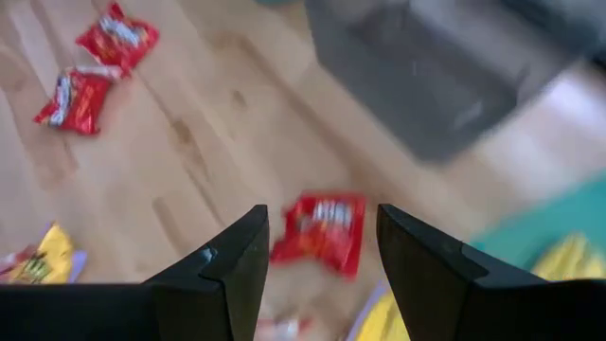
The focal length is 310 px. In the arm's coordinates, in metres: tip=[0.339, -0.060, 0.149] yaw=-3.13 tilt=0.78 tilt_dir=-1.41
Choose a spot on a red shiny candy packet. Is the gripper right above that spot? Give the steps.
Red shiny candy packet: at (321, 230)
Spot straight below the gripper: (341, 265)
Offset right in the image ≈ -0.015 m
Offset up in the image ≈ 0.024 m
Image right, in the arm's axes = (cos(yaw), sin(yaw)) = (cos(-3.13), sin(-3.13)) = (-1.000, -0.012)
Image up, in the arm's axes = (-sin(yaw), cos(yaw)) = (0.012, -1.000)
Move = offset right × image right + offset up × image up = -0.015 × (-1.000, -0.012) + 0.024 × (0.012, -1.000) = (0.015, -0.024) m
New position = tip + move = (0.339, -0.060) + (0.015, -0.024) = (0.354, -0.084) m
Length of the move = √(0.015² + (-0.024)²) = 0.028 m
Lined up (within 0.02 m)? 0.028 ≥ 0.02, so no
